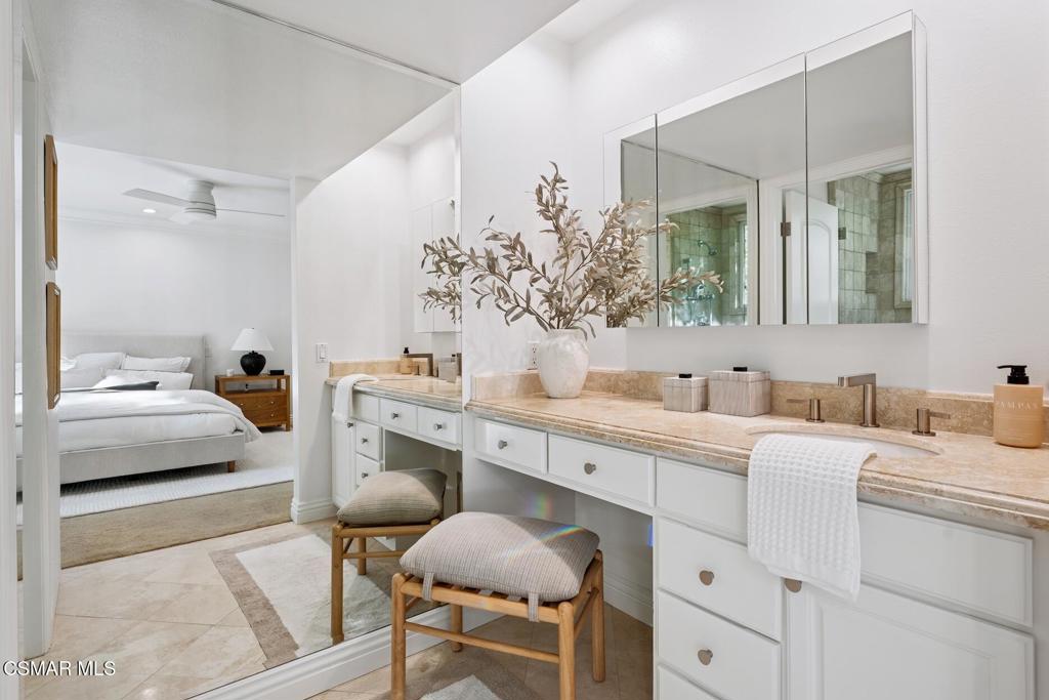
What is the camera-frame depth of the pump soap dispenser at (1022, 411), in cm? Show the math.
Opposite edges: (1020, 364), (1020, 448)
Real span across the view ≈ 18.5 cm
Apparent span = 448 - 364 = 84 px
Focal length ≈ 500 px
Distance from the camera = focal length · real span / apparent span = 500 · 18.5 / 84 = 110.1 cm
